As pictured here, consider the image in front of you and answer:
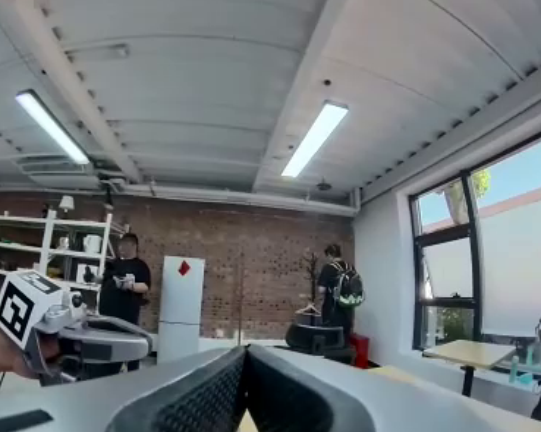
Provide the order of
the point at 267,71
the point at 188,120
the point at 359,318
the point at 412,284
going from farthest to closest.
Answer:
1. the point at 359,318
2. the point at 412,284
3. the point at 188,120
4. the point at 267,71

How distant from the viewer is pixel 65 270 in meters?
2.664

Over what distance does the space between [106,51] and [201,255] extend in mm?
2821

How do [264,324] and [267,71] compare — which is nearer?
[267,71]

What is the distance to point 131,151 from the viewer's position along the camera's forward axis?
2.701 meters

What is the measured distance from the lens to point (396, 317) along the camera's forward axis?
2.728 m

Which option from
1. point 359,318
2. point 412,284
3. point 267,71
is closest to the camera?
point 267,71

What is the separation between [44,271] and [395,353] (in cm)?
501.9

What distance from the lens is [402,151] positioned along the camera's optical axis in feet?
8.586

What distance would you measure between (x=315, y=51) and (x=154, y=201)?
312.1 centimetres

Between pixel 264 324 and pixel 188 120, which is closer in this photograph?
pixel 188 120

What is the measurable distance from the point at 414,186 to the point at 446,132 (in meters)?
0.895

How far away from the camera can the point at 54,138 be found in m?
1.627

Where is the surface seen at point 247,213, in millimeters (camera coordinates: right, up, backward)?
(-387, 51, -3678)

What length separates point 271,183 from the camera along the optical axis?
3723 mm

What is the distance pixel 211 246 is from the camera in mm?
3392

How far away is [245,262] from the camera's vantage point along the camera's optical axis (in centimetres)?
344.9

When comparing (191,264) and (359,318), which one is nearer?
(191,264)

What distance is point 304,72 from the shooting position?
4.815ft

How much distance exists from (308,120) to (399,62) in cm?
101.7

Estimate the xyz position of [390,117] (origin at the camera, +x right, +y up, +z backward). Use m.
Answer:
(1.230, 1.012, -2.093)

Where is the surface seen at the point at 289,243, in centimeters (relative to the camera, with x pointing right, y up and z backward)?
(32.3, -46.5, -370.7)

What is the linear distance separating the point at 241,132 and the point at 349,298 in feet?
7.281
